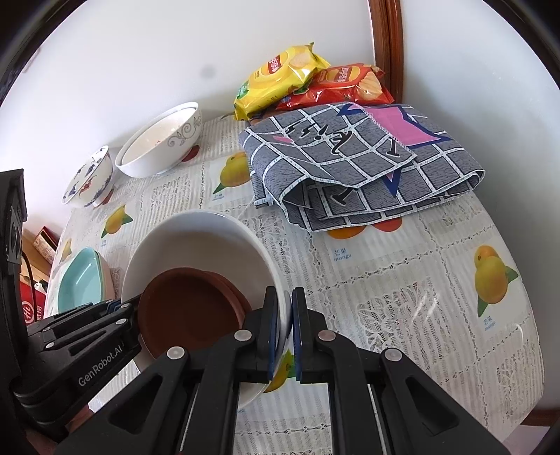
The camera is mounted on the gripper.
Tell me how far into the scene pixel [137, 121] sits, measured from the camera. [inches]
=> 14.8 in
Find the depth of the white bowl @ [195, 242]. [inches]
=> 5.5 in
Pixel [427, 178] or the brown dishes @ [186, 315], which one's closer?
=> the brown dishes @ [186, 315]
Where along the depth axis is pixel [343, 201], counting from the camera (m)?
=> 0.201 m
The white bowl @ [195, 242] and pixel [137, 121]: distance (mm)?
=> 475 mm
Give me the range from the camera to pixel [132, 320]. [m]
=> 0.099 m
